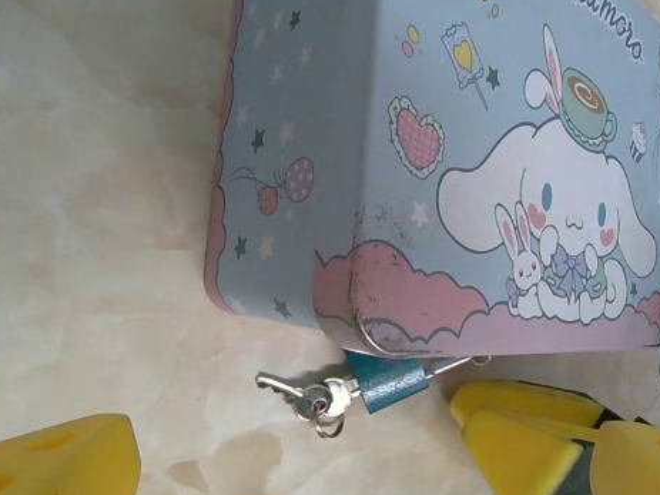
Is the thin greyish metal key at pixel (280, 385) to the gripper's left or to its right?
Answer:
Left
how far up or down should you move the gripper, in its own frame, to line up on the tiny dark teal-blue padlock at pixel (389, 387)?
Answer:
Down: 3 inches
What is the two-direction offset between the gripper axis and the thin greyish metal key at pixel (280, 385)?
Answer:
Left: 1 inch, then down: 2 inches
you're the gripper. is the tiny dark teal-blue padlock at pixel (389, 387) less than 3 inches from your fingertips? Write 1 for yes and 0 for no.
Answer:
0
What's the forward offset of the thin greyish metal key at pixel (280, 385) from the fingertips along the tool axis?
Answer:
Around 3 inches
